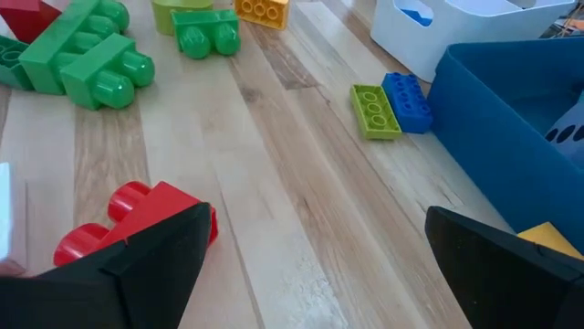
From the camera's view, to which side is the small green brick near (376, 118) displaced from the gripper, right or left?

Right.

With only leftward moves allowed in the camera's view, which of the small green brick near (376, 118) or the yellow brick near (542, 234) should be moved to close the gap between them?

The yellow brick.

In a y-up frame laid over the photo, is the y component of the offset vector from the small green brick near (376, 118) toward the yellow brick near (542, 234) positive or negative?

Negative.

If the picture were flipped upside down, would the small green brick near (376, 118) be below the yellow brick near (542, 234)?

Yes.

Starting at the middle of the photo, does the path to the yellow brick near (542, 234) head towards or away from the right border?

Towards.

